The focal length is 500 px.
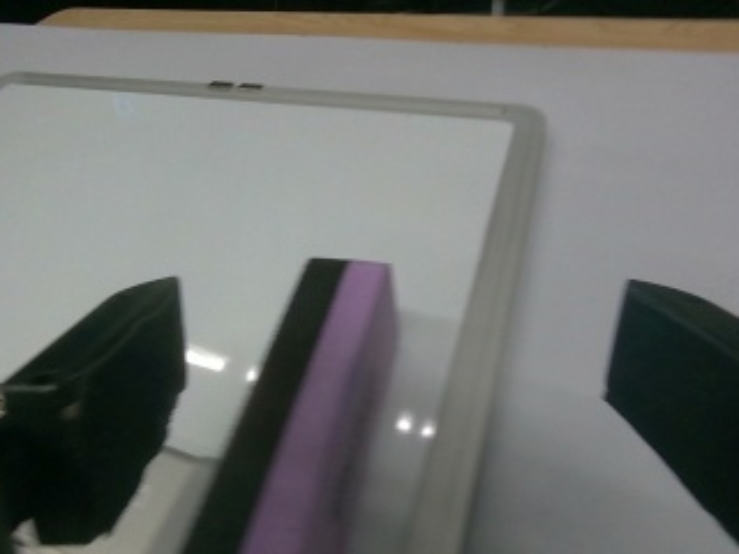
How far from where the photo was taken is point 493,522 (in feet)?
0.54

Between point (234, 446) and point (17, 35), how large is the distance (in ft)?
1.97

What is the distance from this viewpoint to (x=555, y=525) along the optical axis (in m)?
0.16

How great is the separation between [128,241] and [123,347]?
0.22 m

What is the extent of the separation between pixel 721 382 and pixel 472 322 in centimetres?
13.8

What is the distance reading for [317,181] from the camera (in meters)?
0.28

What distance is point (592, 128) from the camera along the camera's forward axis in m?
0.30

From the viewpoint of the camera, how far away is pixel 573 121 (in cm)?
30.7

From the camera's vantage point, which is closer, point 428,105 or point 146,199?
point 146,199

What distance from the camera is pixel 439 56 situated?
14.93 inches

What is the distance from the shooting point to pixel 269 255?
0.25m

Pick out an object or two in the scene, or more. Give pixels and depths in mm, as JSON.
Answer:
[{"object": "eraser", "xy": [319, 405], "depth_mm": 135}]

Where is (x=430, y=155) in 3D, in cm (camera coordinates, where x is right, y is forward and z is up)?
(3.4, 28.6, 6.9)

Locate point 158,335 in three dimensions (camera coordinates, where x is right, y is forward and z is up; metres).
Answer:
(-0.034, 0.078, -0.009)

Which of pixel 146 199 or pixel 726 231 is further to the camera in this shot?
pixel 146 199

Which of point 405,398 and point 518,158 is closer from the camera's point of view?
point 405,398

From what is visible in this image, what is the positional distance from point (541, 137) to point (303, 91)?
16.2 cm

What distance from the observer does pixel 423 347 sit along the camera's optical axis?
0.21 m
